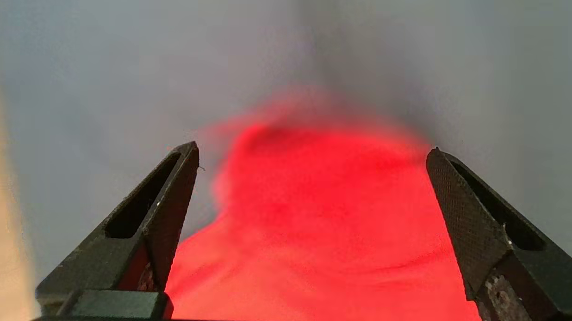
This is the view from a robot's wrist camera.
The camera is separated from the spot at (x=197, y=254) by 0.282 m.
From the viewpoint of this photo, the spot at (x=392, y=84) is 0.187 m away.
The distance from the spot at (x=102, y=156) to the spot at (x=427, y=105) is 0.360 m.
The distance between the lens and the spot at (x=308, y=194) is 0.233 m.
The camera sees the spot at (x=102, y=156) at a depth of 0.362 m.
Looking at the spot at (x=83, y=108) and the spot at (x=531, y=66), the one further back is the spot at (x=83, y=108).
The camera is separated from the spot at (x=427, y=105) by 0.179 m.
